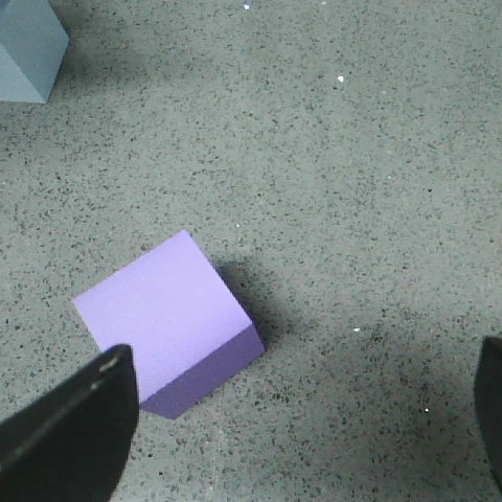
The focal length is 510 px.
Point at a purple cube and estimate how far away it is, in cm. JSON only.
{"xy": [168, 319], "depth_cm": 23.4}
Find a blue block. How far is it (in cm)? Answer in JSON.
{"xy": [13, 47], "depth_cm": 32.1}
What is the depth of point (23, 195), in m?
0.330
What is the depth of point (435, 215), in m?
0.318
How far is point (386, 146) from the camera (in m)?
0.339
